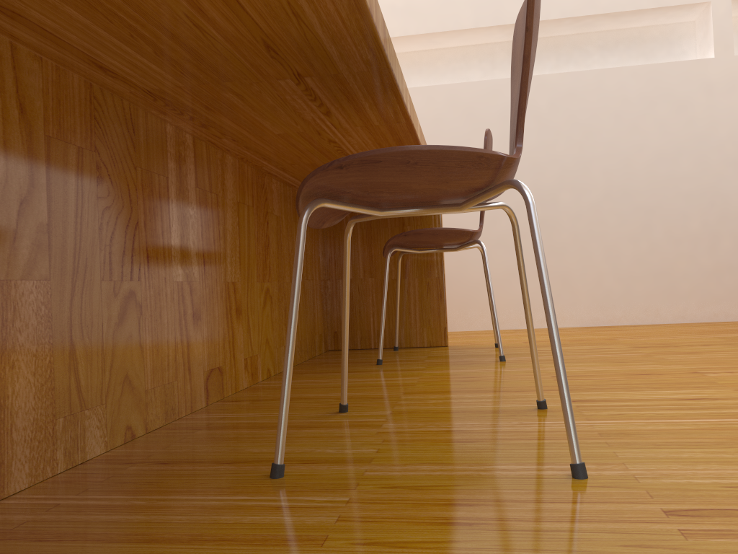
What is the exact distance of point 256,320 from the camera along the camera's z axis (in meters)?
1.65

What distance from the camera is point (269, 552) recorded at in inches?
22.0

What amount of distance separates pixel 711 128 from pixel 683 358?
168 centimetres

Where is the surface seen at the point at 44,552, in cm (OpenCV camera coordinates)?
(-30, 25, 58)

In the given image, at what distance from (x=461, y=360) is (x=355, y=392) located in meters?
0.58

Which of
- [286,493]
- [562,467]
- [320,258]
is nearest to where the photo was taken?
[286,493]

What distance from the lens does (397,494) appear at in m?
0.70

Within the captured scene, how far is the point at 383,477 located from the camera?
77 cm

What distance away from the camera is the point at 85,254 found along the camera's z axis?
933mm

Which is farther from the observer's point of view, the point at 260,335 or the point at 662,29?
the point at 662,29

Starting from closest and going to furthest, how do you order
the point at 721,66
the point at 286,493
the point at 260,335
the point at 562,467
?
the point at 286,493
the point at 562,467
the point at 260,335
the point at 721,66

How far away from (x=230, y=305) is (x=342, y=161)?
76cm

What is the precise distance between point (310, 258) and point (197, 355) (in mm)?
969

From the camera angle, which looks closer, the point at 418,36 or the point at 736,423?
the point at 736,423

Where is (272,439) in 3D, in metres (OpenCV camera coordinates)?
(-0.15, 0.25, 0.99)

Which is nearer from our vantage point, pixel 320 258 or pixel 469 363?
pixel 469 363

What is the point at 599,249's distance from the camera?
3.00 meters

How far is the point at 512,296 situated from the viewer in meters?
3.06

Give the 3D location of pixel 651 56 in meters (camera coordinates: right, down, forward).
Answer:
(1.40, -1.10, 3.18)

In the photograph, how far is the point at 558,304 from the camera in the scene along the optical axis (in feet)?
9.93

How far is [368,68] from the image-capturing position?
96 centimetres

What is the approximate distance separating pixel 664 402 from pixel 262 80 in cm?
88

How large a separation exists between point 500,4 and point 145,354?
2.67 meters
